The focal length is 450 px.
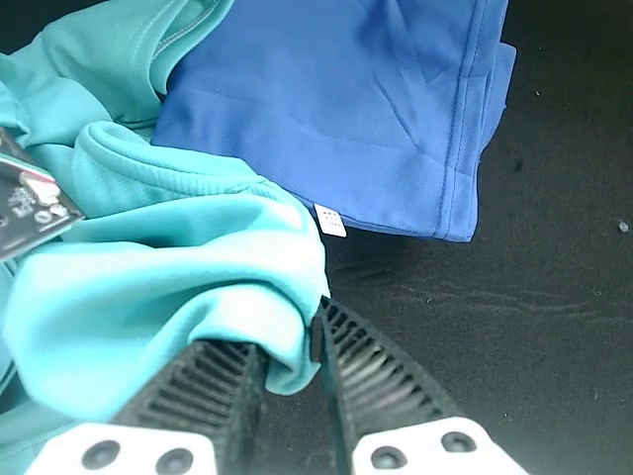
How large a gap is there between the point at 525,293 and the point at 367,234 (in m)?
0.12

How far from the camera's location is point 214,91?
0.24m

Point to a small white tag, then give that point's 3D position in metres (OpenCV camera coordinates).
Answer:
[331, 221], at (0.011, -0.006, 0.237)

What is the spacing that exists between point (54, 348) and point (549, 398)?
29.8cm

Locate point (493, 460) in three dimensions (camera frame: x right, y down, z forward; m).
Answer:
(0.031, 0.039, 0.077)

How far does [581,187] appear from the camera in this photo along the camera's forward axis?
1.065 ft

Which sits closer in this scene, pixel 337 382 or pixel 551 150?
pixel 337 382

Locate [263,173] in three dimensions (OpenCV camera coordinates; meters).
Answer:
(-0.025, -0.030, 0.233)

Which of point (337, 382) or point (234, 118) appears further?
point (234, 118)

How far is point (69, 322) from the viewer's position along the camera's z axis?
0.12m

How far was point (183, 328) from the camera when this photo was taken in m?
0.12

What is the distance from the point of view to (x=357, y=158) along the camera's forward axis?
9.96 inches

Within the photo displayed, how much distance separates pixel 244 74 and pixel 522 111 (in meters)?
0.20

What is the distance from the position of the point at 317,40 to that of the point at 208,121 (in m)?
0.09

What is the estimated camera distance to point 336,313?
119 mm

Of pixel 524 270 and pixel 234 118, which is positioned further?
pixel 524 270

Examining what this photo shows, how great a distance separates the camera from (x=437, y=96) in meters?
0.27

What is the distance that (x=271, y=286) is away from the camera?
0.401ft
